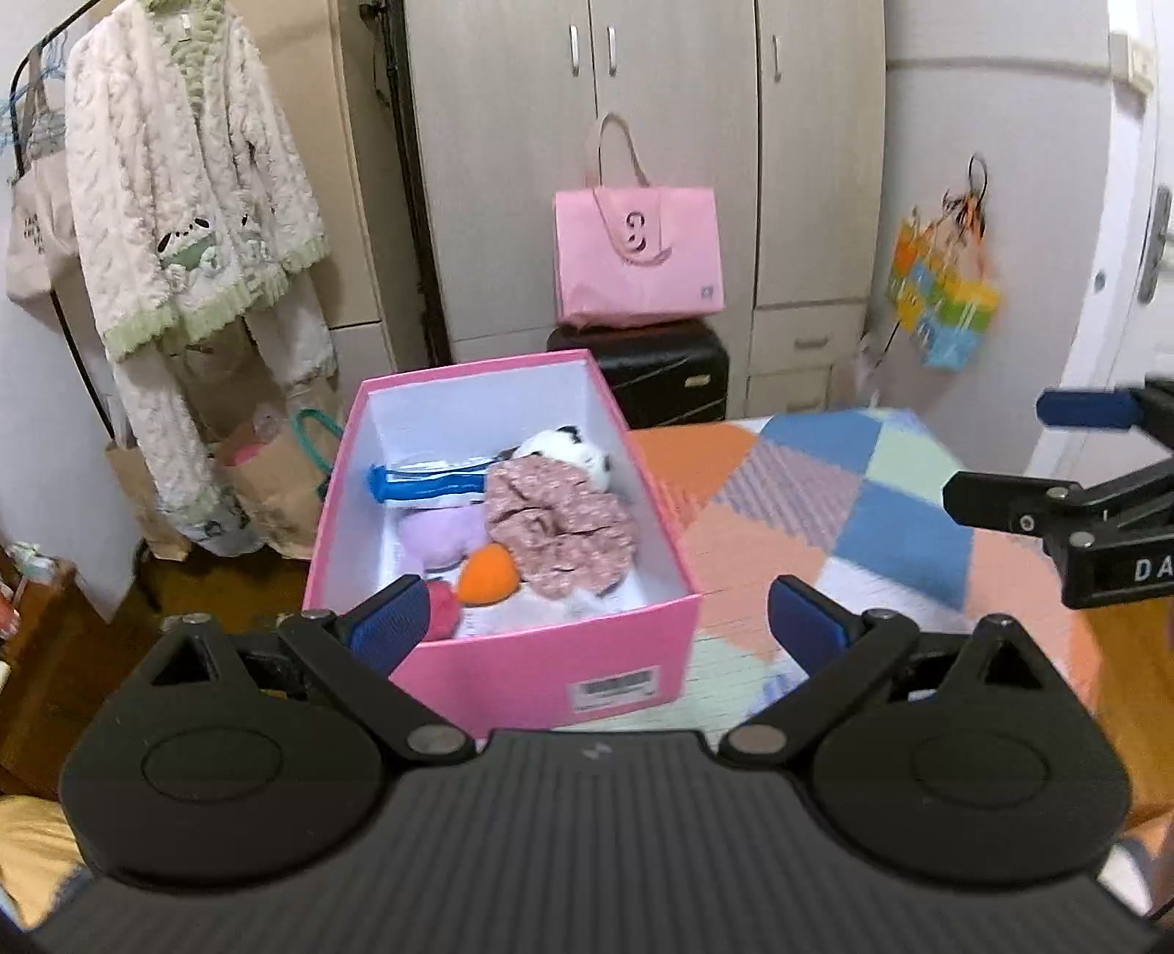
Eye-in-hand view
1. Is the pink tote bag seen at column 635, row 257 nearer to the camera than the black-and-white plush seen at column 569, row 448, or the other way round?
the black-and-white plush
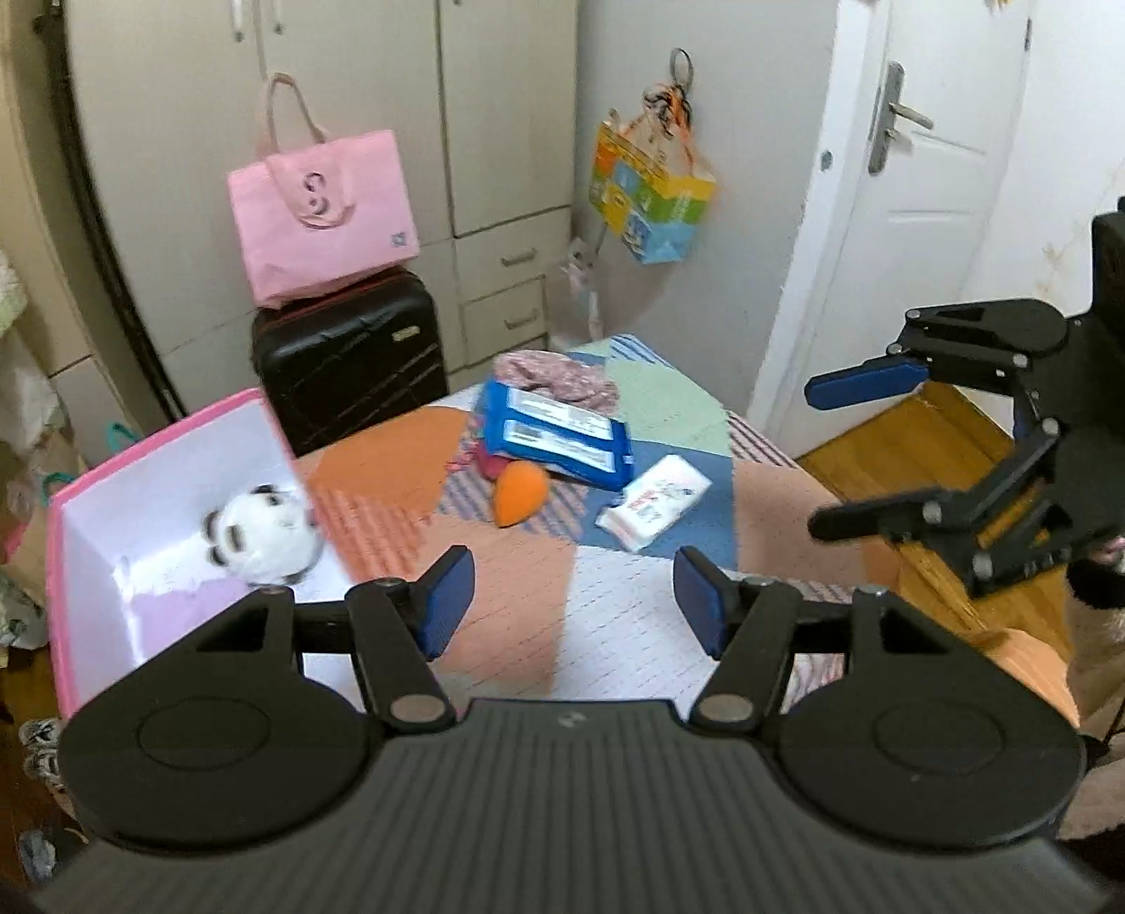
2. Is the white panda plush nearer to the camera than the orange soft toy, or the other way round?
the white panda plush
